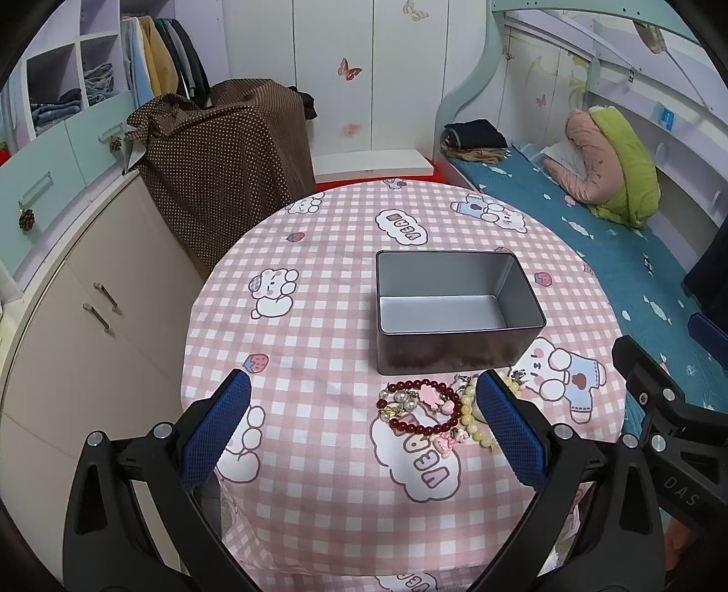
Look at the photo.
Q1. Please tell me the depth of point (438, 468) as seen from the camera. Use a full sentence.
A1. From the lens, point (438, 468) is about 18.8 cm away.

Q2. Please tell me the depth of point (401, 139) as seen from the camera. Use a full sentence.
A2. From the lens, point (401, 139) is about 141.6 cm away.

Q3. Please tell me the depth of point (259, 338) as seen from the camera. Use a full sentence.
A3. From the lens, point (259, 338) is about 27.7 cm away.

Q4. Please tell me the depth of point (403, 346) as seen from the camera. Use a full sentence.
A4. From the lens, point (403, 346) is about 21.0 cm away.

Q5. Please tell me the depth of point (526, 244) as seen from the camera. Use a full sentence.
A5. From the lens, point (526, 244) is about 37.4 cm away.

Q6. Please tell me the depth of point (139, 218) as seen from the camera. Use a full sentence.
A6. From the lens, point (139, 218) is about 64.8 cm away.

